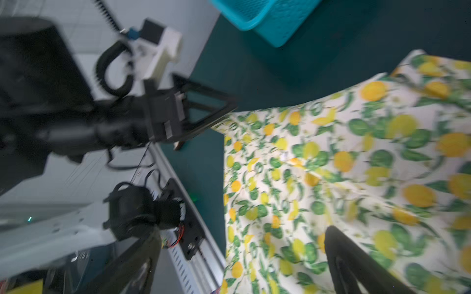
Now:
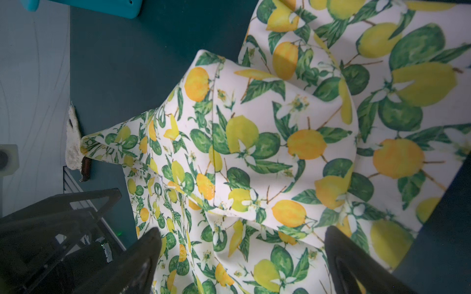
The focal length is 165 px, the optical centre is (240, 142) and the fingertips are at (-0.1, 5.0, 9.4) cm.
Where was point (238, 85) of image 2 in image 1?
[410, 96]
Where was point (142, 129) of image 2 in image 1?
[267, 118]
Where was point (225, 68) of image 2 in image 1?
[401, 85]
